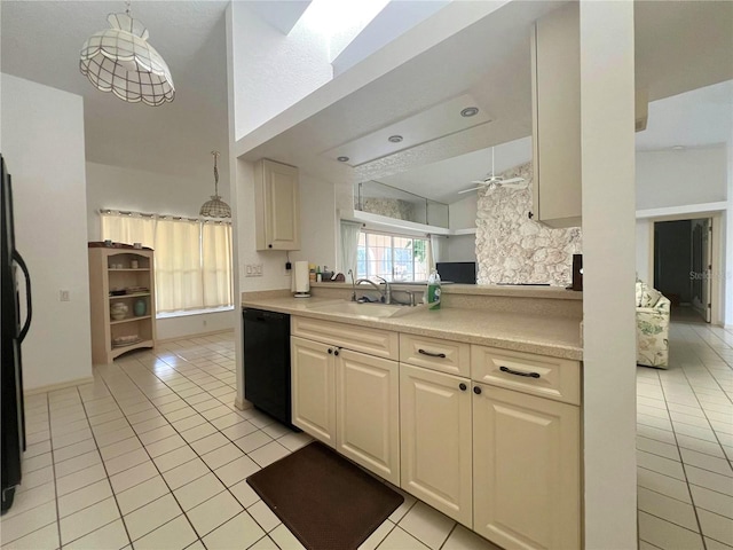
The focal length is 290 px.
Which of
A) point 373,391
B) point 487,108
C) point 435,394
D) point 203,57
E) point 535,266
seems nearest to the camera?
point 435,394

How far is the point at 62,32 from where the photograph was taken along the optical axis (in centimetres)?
234

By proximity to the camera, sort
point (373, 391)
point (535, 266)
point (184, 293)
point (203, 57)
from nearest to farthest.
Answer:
1. point (373, 391)
2. point (203, 57)
3. point (184, 293)
4. point (535, 266)

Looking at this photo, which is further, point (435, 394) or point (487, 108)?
point (487, 108)

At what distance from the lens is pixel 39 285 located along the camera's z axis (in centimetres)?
290

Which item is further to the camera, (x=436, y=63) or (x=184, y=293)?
(x=184, y=293)

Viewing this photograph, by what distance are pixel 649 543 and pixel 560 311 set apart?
40.4 inches

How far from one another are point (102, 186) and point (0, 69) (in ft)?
6.08

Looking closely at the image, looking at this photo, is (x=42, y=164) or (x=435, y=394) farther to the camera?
(x=42, y=164)

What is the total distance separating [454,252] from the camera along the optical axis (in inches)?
372

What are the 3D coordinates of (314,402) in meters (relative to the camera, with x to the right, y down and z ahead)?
(-0.34, 0.83, 1.90)

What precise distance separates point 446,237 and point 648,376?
683 cm

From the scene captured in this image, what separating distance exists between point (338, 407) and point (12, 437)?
167 cm

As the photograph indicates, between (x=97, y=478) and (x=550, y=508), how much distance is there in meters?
2.32

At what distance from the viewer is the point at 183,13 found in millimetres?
2281

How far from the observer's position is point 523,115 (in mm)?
1914

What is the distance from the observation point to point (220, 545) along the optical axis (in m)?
1.26

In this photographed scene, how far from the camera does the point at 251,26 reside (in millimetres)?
2543

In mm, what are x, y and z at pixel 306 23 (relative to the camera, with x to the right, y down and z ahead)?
(-628, -2627, 3047)

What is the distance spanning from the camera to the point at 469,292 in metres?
1.85

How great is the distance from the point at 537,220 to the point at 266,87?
2.66m

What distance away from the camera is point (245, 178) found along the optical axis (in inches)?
101

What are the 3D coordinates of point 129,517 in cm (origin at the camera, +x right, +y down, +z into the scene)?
(-115, 117, 141)
